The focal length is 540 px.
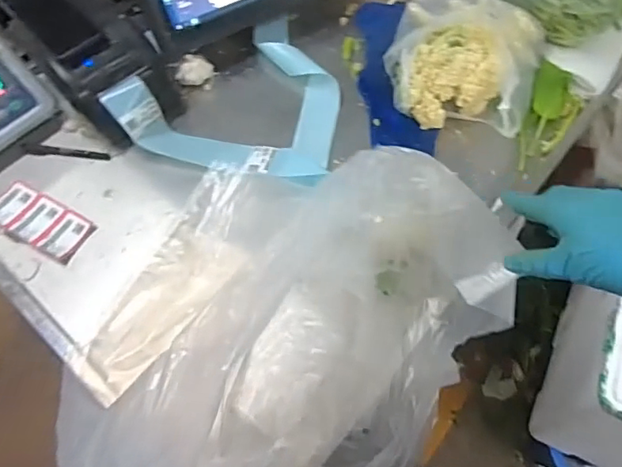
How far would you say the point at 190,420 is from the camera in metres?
0.50

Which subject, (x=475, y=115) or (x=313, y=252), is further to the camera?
(x=475, y=115)

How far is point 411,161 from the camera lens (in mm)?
595

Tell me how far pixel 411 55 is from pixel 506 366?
98.5 cm

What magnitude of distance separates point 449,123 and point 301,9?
1.289 feet

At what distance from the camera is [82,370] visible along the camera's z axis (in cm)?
73.0

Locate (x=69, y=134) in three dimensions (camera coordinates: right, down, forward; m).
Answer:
(-0.386, -0.164, 0.914)

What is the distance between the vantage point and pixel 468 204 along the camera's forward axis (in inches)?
23.08

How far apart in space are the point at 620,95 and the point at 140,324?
42.14 inches

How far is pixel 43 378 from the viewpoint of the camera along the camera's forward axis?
982mm

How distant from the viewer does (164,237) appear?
0.82m

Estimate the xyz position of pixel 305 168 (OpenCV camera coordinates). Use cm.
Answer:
(-0.5, -10.4, 84.3)

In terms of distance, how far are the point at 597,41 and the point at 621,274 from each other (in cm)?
67.6

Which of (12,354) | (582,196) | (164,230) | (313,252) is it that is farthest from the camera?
(12,354)

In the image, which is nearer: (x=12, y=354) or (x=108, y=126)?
(x=108, y=126)

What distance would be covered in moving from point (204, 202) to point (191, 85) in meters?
0.23

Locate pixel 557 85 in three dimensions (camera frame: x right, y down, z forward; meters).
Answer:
(0.409, -0.245, 0.837)

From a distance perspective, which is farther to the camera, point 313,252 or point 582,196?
point 313,252

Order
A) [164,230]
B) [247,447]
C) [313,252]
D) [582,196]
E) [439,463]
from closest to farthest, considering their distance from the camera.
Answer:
[582,196] → [313,252] → [247,447] → [164,230] → [439,463]

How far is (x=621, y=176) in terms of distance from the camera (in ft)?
4.12

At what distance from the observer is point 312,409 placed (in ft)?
2.29

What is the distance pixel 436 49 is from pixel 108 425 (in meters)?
0.64

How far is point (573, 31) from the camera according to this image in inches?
31.89
